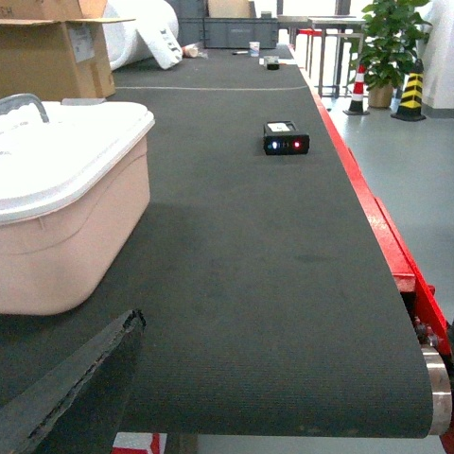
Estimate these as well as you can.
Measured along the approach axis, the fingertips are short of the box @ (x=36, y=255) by 20.4cm.
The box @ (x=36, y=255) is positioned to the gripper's left.
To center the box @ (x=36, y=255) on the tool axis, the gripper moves 21.3cm left and 11.5cm down.
